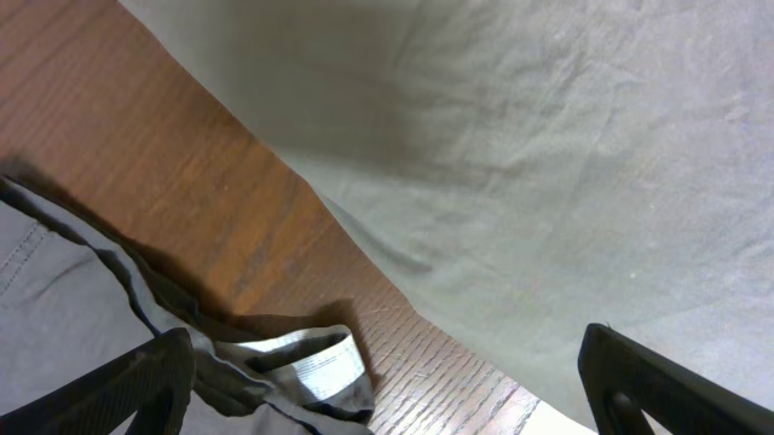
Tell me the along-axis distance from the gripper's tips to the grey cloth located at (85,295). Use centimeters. Looks like 12.5 centimeters.
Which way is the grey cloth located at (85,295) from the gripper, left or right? Should be left.
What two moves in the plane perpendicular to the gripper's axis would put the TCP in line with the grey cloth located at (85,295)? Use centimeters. Move the gripper 18.5 centimeters to the left and 7.4 centimeters down.
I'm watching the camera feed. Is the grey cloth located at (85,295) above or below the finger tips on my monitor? In the camera image, the grey cloth located at (85,295) is above the finger tips.
